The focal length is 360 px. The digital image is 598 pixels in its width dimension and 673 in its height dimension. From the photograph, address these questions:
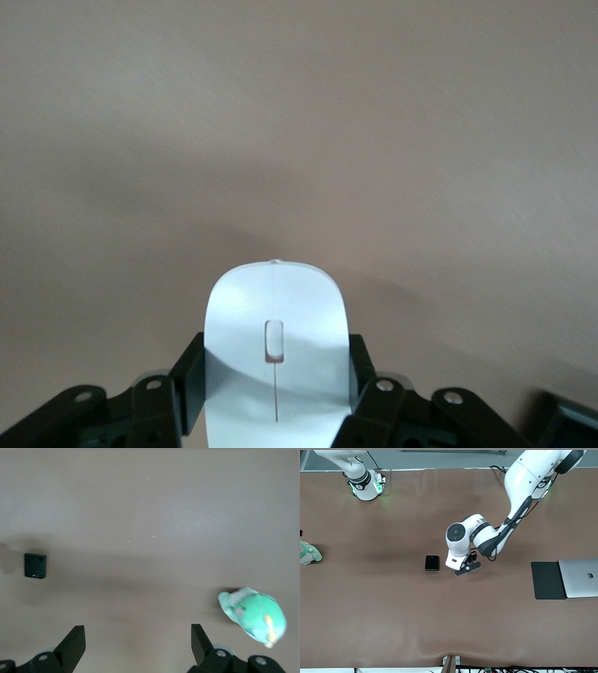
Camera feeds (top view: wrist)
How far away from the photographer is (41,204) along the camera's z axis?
23.1 cm

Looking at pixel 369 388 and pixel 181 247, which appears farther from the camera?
pixel 181 247

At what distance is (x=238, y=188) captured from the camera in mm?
212

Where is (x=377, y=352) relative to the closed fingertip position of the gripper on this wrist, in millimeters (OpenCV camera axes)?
(54, 11, 46)

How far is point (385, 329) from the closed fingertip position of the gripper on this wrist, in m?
0.073

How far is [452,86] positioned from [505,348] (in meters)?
0.146

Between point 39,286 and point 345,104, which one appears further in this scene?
point 39,286

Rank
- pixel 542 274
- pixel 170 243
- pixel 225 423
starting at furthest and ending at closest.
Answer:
pixel 170 243 > pixel 542 274 > pixel 225 423

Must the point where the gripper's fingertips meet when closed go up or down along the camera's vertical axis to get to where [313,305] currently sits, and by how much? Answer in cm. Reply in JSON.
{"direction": "up", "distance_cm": 3.3}

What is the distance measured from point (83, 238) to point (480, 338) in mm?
246

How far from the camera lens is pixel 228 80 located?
20.6 cm

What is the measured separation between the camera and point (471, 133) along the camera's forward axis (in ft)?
0.627

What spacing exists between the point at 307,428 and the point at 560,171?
0.177 meters

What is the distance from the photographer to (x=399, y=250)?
20.2 cm

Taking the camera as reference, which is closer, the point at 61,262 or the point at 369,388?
the point at 369,388

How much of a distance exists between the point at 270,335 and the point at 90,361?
170mm

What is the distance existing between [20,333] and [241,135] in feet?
0.662

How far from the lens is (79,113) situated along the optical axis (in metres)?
0.221

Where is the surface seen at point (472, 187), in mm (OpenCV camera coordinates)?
(91, -22, 194)

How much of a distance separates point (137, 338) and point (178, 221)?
0.268 feet

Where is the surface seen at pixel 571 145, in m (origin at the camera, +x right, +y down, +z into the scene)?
(0.139, -0.042, 0.185)

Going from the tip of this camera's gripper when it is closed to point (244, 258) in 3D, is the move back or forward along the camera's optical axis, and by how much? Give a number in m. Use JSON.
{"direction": "forward", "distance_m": 0.051}

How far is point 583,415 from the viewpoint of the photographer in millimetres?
187

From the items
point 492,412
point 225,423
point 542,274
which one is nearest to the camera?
point 492,412

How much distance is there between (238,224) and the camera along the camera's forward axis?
0.214 metres

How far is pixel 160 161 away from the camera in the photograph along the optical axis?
217 millimetres

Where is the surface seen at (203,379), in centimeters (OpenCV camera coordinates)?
(-3.8, 5.9, 14.0)
